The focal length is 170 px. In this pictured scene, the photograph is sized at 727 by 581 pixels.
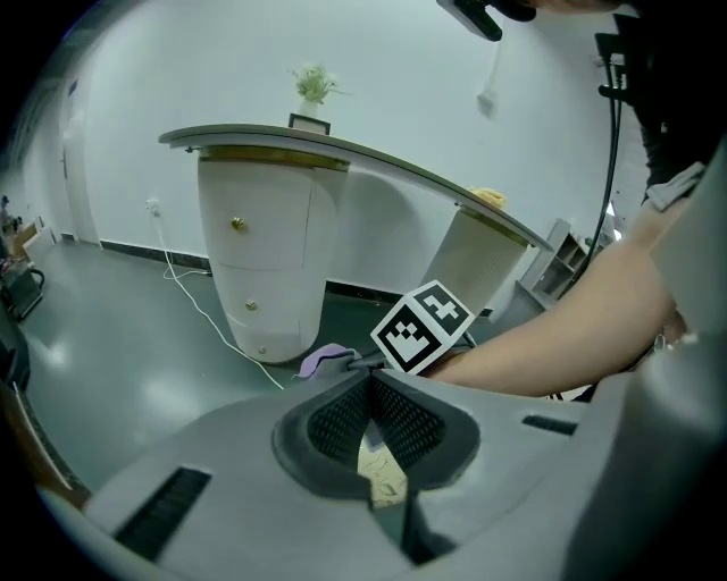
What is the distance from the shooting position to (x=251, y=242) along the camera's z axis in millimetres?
316

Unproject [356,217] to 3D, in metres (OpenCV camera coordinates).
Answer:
(-0.044, -0.361, 0.829)

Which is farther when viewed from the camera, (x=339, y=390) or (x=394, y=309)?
(x=394, y=309)

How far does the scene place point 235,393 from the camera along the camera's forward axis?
20.11 inches

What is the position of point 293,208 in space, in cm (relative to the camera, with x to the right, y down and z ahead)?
(-14.5, -16.4, 31.6)

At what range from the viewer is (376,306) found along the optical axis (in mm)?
1121

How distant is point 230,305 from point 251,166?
1.310ft

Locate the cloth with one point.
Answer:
[310,363]

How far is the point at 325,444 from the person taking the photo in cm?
5.7

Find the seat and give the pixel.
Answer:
(384,478)

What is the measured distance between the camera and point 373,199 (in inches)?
30.66

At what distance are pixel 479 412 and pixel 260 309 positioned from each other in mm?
513

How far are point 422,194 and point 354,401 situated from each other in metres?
0.915

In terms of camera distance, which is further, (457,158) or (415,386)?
(457,158)

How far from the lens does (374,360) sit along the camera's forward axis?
21.5 cm

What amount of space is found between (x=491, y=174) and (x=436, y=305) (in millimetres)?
1010

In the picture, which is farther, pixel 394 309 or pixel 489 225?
pixel 489 225

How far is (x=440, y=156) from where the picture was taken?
0.646m

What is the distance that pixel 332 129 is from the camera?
567 mm
